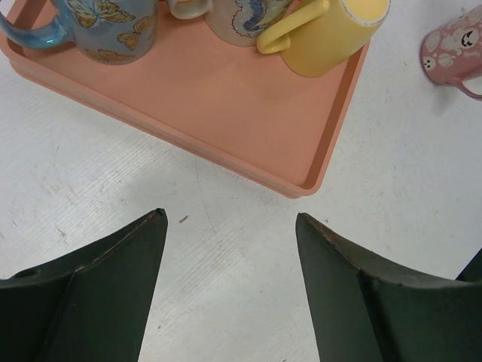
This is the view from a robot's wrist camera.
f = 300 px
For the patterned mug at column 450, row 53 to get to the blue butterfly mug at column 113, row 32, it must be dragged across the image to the left.
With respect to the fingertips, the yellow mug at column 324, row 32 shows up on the right side of the frame.
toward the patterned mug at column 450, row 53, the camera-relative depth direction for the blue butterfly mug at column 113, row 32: farther
